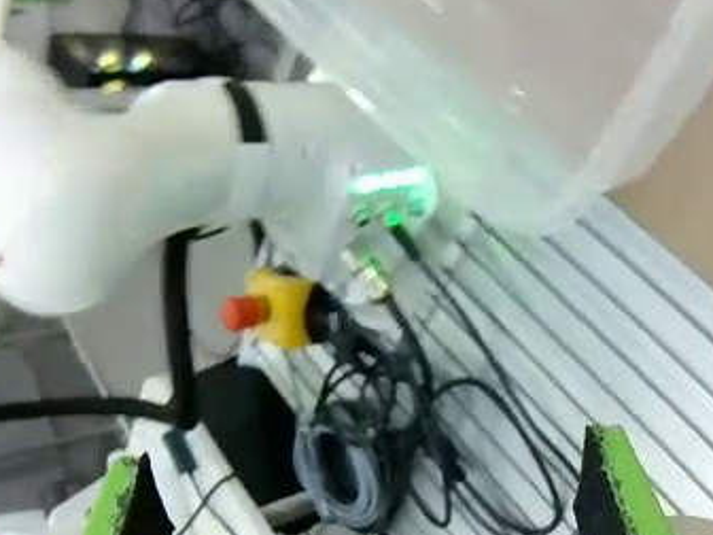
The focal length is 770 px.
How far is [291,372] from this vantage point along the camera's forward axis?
83.6cm

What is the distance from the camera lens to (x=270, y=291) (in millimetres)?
790

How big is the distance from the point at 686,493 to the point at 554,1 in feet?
1.190

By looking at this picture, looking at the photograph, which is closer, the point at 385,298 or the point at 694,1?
the point at 694,1

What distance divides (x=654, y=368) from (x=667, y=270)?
0.073 meters

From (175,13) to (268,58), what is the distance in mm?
471

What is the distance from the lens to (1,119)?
0.433m

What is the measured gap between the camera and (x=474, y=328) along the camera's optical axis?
2.124 feet

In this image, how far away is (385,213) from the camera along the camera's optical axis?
0.643m

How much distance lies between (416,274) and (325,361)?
175mm

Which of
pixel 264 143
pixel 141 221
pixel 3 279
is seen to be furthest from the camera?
pixel 264 143

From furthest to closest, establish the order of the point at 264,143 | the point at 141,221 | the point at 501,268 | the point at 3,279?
the point at 501,268, the point at 264,143, the point at 141,221, the point at 3,279

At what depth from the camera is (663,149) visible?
0.360 metres

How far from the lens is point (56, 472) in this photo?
2.924 m

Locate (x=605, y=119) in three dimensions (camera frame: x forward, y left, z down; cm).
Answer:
(38.6, -13.1, -7.7)

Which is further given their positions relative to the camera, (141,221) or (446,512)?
(446,512)

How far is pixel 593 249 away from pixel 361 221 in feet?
0.633

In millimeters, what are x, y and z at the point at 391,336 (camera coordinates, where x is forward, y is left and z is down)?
(714, -33, 64)

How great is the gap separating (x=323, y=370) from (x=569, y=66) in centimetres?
47.8

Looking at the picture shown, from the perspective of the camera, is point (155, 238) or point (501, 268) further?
point (501, 268)

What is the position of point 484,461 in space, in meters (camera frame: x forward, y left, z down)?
(0.662, -0.114, 0.171)

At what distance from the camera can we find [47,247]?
0.427 m

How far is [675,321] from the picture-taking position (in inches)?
20.31
